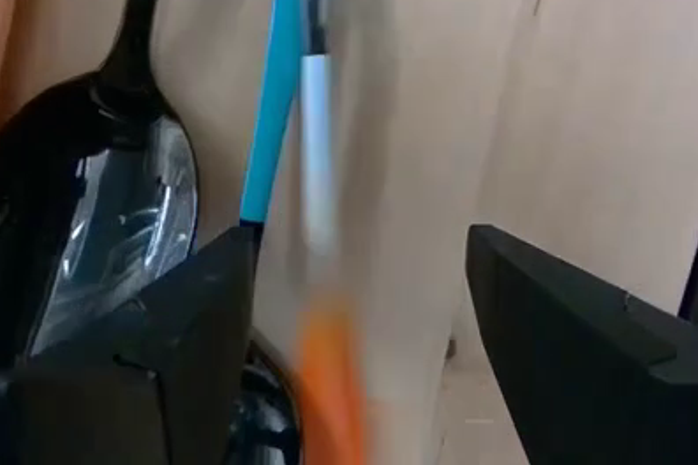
Would moving the black spoon at (81, 221) rightward in the camera view bring it horizontally closer to the thin teal handle at (272, 97)?
=> yes
A puck slides from the black spoon at (81, 221) horizontally toward the left border of the image. Will it go over the image's central vertical line?
=> no
